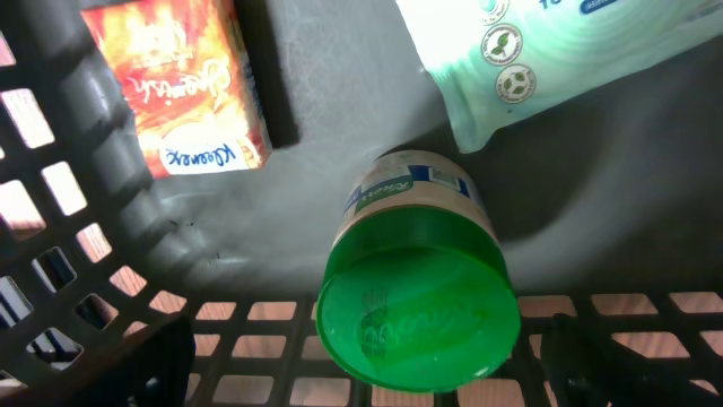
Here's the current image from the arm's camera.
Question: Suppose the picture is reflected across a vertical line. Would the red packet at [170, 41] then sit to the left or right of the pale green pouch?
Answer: right

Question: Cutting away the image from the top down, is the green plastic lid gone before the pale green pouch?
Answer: no

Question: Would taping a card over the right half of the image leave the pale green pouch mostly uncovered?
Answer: no

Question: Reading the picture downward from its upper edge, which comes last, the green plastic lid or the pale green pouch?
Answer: the green plastic lid

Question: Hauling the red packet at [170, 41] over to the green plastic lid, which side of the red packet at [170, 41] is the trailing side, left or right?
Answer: left

